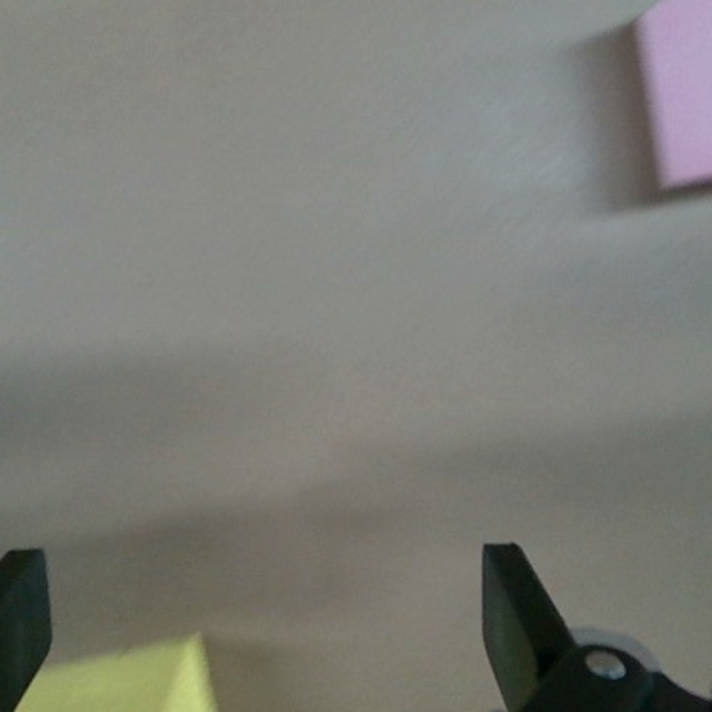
The left-right offset of the yellow-green block with respect to the end effector is 0.044 m to the left.
The gripper's remaining advance to be level with the yellow-green block is 0.063 m.
Seen from the hand camera, aiming at the yellow-green block calls for a shift down.
